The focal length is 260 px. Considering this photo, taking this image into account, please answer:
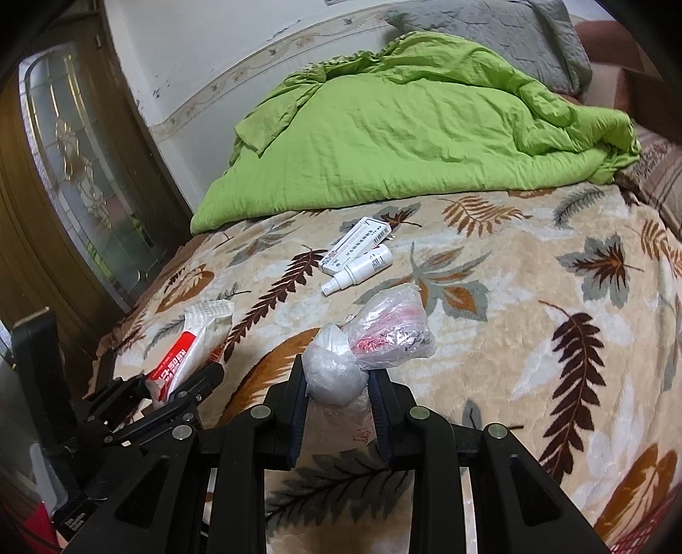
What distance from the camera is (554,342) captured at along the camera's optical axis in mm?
172

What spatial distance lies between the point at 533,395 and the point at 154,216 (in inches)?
52.27

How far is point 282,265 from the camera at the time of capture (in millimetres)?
429

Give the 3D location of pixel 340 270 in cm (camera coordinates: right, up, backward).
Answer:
(0.5, 3.1, -35.1)

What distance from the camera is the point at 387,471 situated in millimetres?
154

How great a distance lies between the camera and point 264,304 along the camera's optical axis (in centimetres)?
36.6

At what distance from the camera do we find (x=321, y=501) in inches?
5.90

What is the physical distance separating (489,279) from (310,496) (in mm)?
274

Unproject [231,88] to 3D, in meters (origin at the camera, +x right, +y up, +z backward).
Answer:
(-0.425, 0.833, -0.751)

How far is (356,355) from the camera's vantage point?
0.11 m

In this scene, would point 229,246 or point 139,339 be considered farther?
point 229,246

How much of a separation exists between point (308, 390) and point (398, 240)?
0.32 meters

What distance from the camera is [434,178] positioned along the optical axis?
45.2cm

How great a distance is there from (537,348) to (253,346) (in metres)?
0.31

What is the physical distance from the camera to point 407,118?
495 mm

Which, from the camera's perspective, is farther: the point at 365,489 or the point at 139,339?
the point at 139,339

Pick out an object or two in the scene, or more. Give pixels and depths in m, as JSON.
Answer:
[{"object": "crumpled green quilt", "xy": [405, 128], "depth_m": 0.496}, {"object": "small white box", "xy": [356, 243], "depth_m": 0.376}, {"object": "white spray bottle", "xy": [358, 270], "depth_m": 0.326}, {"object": "bed", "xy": [533, 298], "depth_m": 0.217}]
